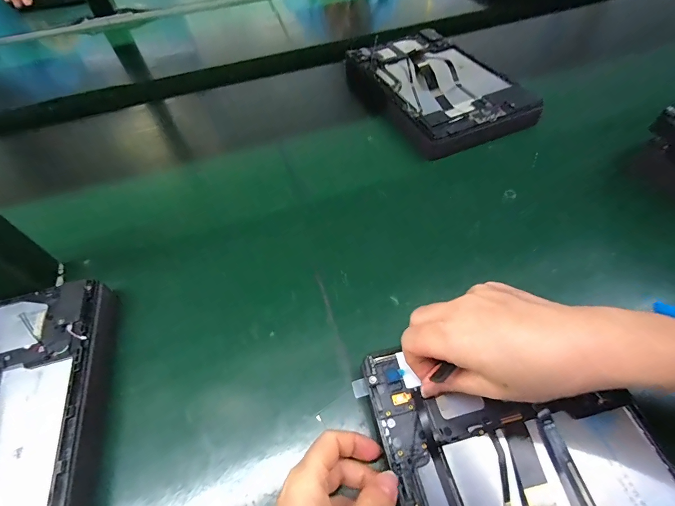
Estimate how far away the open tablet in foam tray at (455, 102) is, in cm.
43.9
